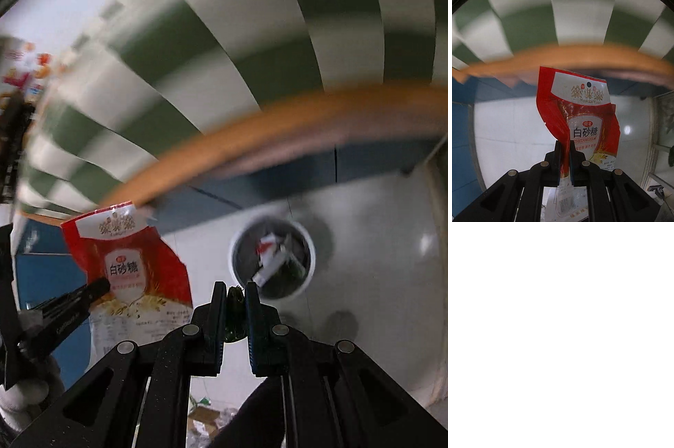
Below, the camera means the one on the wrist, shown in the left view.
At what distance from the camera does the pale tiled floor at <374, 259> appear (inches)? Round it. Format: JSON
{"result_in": 24}
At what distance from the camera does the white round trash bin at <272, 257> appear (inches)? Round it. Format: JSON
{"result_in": 24}
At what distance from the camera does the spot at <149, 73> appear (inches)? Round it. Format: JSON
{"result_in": 6}
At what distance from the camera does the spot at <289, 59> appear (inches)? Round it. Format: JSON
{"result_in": 5}
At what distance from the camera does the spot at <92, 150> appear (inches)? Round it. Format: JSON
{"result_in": 8}
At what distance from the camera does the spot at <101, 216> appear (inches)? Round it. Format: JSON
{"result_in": 7}
